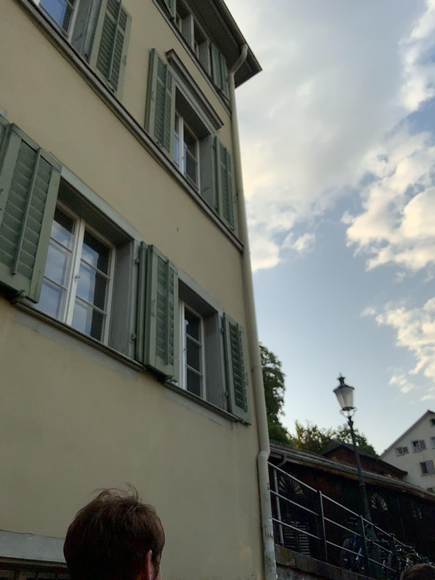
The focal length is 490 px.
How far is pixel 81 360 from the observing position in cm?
336

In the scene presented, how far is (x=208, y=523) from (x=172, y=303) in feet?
6.34

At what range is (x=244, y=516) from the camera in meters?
4.95

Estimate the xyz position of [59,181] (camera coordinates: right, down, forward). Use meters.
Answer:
(-1.22, -0.82, 3.73)

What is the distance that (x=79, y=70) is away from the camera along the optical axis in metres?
4.51

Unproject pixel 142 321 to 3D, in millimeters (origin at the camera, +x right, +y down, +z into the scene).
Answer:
(-636, 279, 4109)

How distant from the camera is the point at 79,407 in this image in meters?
3.20

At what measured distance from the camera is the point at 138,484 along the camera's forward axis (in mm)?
3480

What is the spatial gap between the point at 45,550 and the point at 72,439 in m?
0.66

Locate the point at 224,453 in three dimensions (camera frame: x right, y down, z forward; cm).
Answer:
(6, 161, 479)

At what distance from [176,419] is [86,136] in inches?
102

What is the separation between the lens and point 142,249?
175 inches

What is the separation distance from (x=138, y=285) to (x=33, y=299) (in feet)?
4.24

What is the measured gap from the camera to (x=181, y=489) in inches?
154

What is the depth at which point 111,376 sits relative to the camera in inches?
141

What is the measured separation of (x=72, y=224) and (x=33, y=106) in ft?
3.17

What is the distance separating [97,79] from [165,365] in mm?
2825

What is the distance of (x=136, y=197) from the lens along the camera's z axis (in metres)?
4.74
